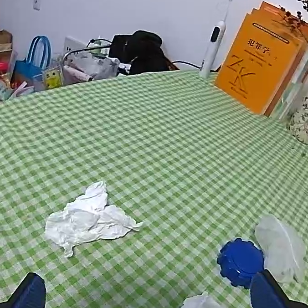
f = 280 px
Input: How far is the wall stand orange books at (259,60) from where the picture was taken, in centimetres? Round it. Reply in plain English.
Output: Its depth is about 60 cm.
Input: How far from the camera would you say the blue ridged cap at (239,262) is, in centimetres? Round it. Reply in plain English.
Output: Depth: 25 cm.
Input: From where the camera sits, does the spot at (150,99) lie nearer than the spot at (231,185)? True or false?
Output: False
Input: So how much further back is the spot at (74,89) than the spot at (87,281), then, in centimetres? Round it. Reply in plain English.
Output: by 27 cm
Input: What is the Euclidean distance between the blue ridged cap at (239,262) and the spot at (273,49), in centimetres? Round it. Reply in plain English.
Output: About 51 cm.
